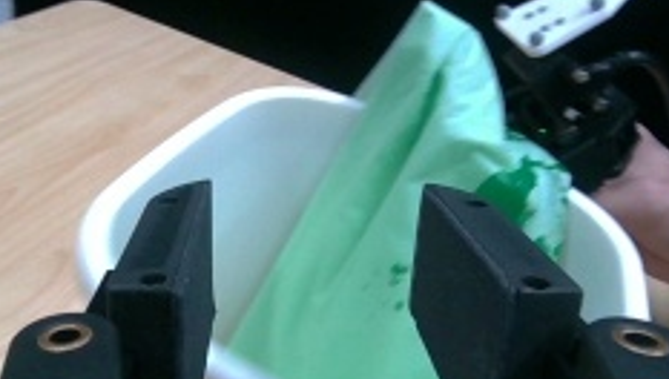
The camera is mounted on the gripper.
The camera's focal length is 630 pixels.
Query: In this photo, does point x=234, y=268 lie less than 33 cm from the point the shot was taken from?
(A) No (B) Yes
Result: B
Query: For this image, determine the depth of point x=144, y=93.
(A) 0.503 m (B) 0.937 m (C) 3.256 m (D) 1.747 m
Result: A
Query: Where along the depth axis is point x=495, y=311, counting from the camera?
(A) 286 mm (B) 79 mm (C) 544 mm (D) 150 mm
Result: B
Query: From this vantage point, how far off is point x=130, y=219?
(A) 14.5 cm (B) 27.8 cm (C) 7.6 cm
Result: A
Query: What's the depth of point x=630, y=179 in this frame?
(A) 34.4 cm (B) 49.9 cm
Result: A
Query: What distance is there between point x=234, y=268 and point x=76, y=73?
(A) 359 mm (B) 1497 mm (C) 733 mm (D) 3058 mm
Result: A
